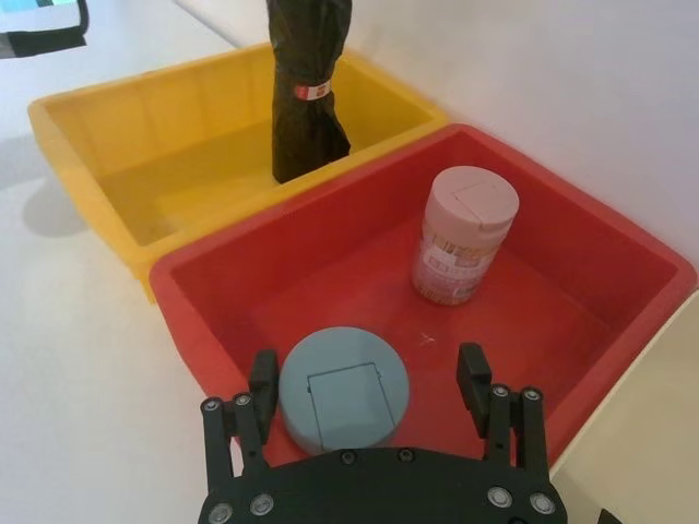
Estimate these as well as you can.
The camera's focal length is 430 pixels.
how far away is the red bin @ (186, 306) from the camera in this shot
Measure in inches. ~7.6 inches
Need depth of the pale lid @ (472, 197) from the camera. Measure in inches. ~9.4 inches
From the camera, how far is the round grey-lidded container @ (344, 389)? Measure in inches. ~6.3 inches
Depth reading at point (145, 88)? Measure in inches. ~12.6 inches
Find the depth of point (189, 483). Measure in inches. ~8.4 inches
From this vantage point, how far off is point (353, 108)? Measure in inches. ~14.8 inches
